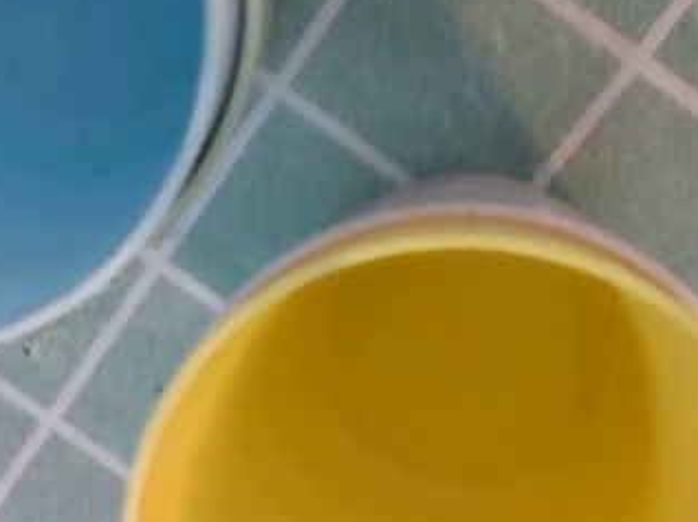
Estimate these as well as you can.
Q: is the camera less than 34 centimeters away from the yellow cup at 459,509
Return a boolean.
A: true
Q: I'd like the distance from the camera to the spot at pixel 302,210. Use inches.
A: It's about 9.7 inches away.
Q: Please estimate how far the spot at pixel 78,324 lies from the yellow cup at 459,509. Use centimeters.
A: 8.1 centimeters
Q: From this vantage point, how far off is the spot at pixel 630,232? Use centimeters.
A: I'd say 23.8 centimeters.
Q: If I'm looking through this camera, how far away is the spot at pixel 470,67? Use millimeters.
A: Close to 234 millimeters.
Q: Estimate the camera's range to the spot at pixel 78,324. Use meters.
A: I'd say 0.257 meters.
